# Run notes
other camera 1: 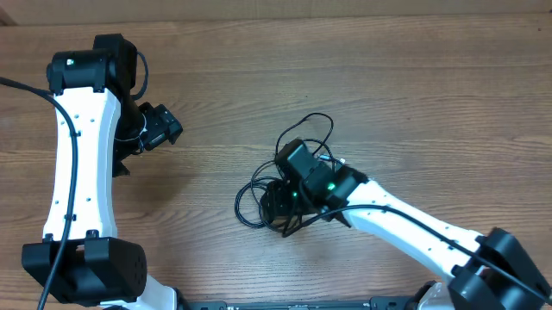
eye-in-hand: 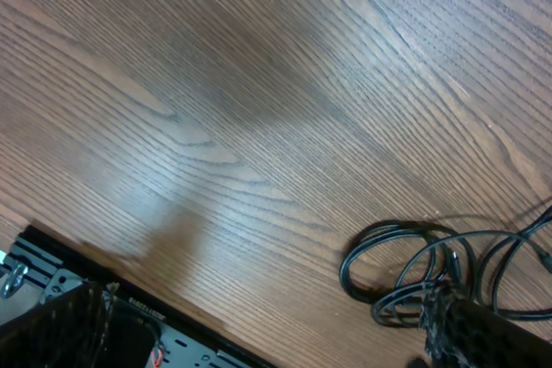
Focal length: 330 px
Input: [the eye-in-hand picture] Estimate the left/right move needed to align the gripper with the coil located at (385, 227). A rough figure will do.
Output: 0.11 m right.
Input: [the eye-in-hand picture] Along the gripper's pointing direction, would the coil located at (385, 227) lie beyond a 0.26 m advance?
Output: No.
